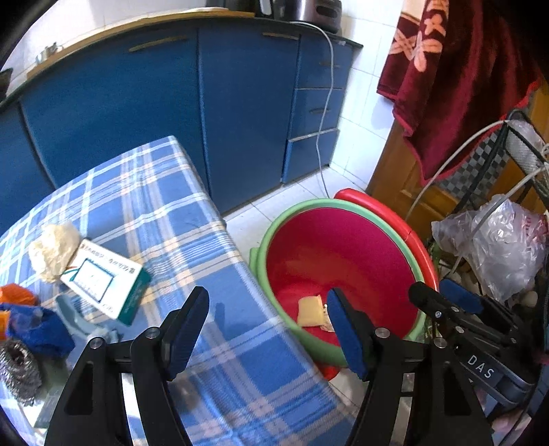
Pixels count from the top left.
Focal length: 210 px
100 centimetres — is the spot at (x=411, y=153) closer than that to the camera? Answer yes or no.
yes

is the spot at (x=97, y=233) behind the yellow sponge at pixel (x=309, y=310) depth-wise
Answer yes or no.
no

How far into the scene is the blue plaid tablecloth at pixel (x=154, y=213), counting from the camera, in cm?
19.9 centimetres

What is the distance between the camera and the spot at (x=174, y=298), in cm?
14.9 centimetres

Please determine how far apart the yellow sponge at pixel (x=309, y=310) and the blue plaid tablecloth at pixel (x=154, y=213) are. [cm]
36.1 centimetres

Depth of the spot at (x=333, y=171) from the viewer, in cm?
120.0 centimetres

